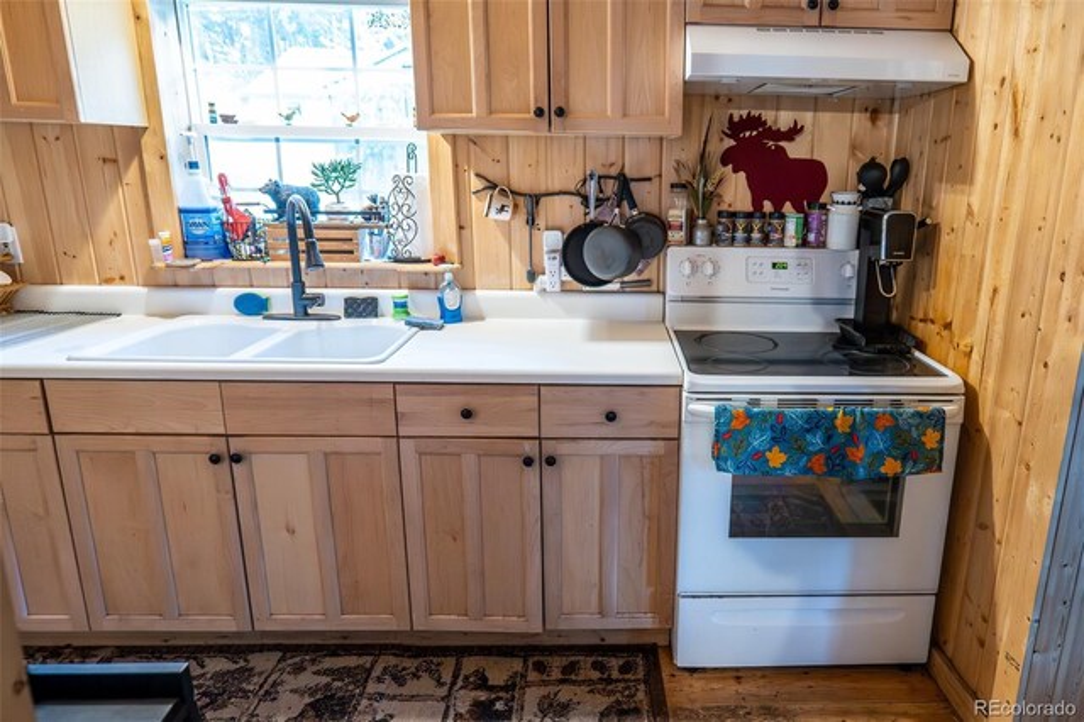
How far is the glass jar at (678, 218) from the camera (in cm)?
219.1
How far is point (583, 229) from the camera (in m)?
2.21
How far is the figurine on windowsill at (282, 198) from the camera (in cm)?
232.4
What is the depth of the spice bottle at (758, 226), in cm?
220.3
